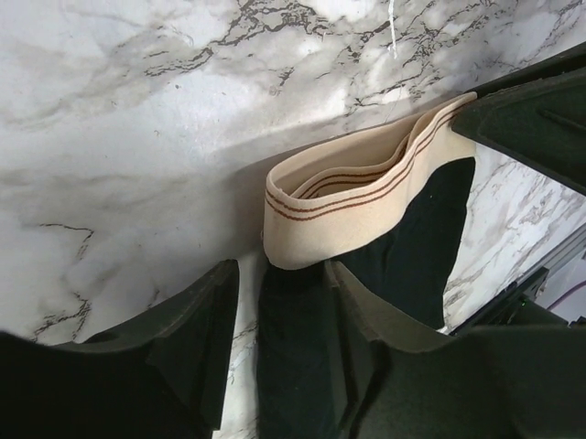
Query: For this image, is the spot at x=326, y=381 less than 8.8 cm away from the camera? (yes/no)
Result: no
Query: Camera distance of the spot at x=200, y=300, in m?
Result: ~0.097 m
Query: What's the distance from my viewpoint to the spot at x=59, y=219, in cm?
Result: ~10.4 cm
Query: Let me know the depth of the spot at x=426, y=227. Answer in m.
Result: ~0.229 m
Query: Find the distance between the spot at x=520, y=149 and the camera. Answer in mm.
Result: ~175 mm
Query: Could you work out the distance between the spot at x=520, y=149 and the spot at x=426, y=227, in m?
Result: ~0.072 m
